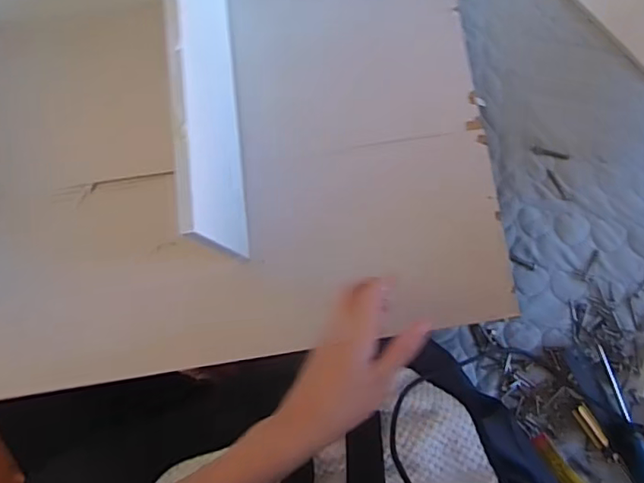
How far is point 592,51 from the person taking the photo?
23.12 inches

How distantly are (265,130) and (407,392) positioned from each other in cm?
29.7

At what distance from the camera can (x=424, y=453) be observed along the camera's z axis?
0.48 m

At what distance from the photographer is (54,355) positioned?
0.60 metres

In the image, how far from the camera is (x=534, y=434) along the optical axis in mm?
579

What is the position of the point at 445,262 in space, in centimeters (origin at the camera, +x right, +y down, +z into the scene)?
(12.0, 2.0, 52.6)

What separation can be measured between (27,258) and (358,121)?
346 mm

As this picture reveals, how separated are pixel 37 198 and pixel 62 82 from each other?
4.48 inches

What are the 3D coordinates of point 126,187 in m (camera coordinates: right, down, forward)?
(-0.190, -0.056, 0.612)

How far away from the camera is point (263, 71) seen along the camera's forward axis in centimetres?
60.6

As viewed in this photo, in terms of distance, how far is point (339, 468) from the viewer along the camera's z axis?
0.49 metres

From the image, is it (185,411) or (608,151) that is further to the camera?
(185,411)

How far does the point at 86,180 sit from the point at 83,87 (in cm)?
9.0

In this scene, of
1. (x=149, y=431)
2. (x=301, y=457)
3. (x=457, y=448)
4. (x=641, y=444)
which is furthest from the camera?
(x=149, y=431)

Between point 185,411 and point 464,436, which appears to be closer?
point 464,436

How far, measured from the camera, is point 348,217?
56.4 centimetres

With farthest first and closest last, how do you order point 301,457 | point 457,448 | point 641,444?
point 641,444 > point 457,448 > point 301,457

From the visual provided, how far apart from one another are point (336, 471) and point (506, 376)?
22.5cm

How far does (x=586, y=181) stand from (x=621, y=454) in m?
0.30

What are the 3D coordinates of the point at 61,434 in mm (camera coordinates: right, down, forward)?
(-240, 182, 602)

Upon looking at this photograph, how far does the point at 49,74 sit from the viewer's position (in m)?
0.56

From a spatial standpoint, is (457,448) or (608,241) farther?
(608,241)

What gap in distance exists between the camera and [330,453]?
1.628 ft
